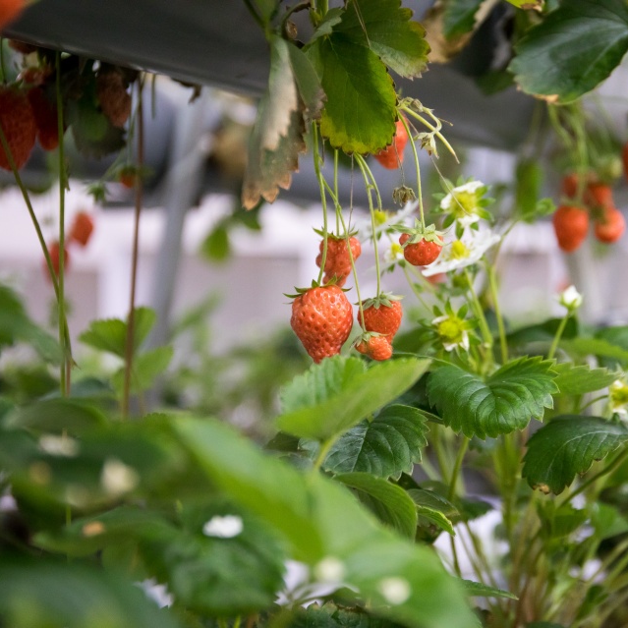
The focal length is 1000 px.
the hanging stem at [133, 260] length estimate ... 16.5 cm
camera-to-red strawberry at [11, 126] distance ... 44.8 cm
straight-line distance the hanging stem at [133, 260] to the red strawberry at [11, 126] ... 8.8 cm
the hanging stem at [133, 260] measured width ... 0.3 cm
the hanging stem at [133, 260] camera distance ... 50.3 cm
